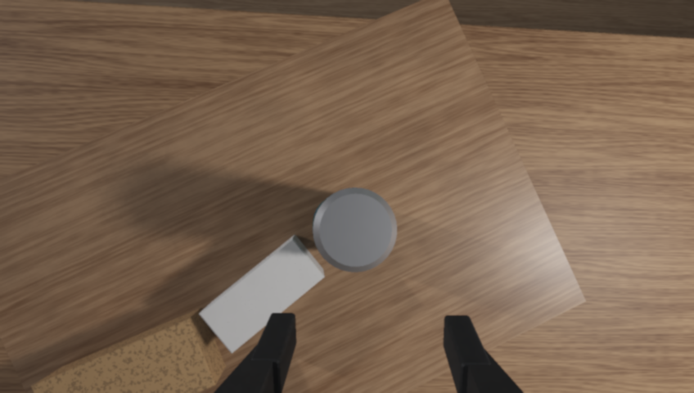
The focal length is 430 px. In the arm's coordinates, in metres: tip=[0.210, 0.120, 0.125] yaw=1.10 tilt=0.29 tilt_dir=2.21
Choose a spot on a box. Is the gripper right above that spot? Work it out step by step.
Box: at (146, 363)
Going straight down, the gripper lands at: (340, 268)
Gap right in the picture ≈ -0.147 m
Gap up in the picture ≈ -0.085 m
Picture right, in the arm's axes = (cos(yaw), sin(yaw)) = (cos(1.10), sin(1.10)) = (0.454, 0.891)
Picture up, in the arm's axes = (-sin(yaw), cos(yaw)) = (-0.891, 0.454)
Move = gap right × picture right + gap up × picture up = -0.147 × (0.454, 0.891) + (-0.085) × (-0.891, 0.454) = (0.009, -0.170) m
New position = tip + move = (0.210, 0.120) + (0.009, -0.170) = (0.219, -0.050) m
Length of the move = √(0.009² + (-0.170)²) = 0.170 m
Lined up (within 0.02 m)? 0.170 ≥ 0.02, so no
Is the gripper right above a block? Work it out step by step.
Block: at (263, 293)
Going straight down, the gripper lands at: (340, 268)
Gap right in the picture ≈ -0.056 m
Gap up in the picture ≈ -0.031 m
Picture right, in the arm's axes = (cos(yaw), sin(yaw)) = (cos(1.10), sin(1.10)) = (0.454, 0.891)
Picture up, in the arm's axes = (-sin(yaw), cos(yaw)) = (-0.891, 0.454)
Move = gap right × picture right + gap up × picture up = -0.056 × (0.454, 0.891) + (-0.031) × (-0.891, 0.454) = (0.002, -0.064) m
New position = tip + move = (0.210, 0.120) + (0.002, -0.064) = (0.212, 0.056) m
Length of the move = √(0.002² + (-0.064)²) = 0.064 m
Lined up (within 0.02 m)? 0.064 ≥ 0.02, so no
